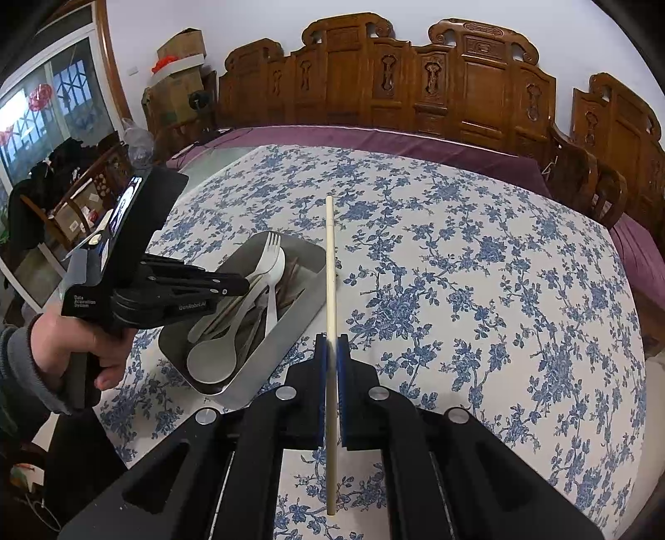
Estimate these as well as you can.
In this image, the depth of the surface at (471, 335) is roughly 25.8 centimeters.
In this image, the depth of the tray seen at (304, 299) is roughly 26.5 centimeters.
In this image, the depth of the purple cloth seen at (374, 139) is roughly 97.6 centimeters.
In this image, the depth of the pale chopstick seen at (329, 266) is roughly 15.0 centimeters.
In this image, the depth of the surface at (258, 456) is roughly 5.2 centimeters.
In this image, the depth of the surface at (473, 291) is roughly 29.7 centimeters.
